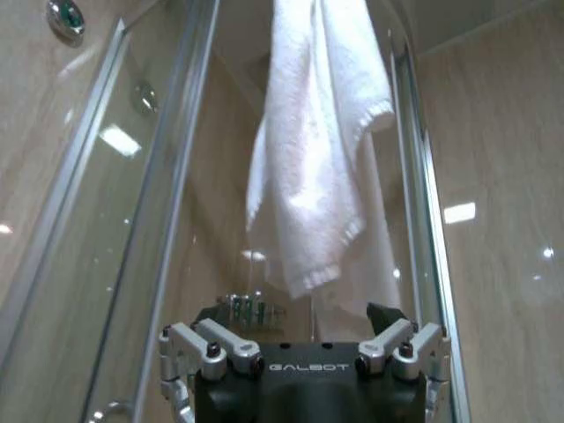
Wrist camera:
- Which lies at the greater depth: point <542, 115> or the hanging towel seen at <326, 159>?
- Point <542, 115> is the more distant one.
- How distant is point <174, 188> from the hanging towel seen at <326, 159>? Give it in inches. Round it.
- Best guess: 12 inches.
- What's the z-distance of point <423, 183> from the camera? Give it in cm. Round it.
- Estimated at 75 centimeters.
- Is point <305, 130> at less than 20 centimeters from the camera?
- no
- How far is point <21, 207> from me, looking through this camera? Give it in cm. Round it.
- 70 centimeters or so.
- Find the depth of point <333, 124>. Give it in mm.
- Depth: 445 millimeters.
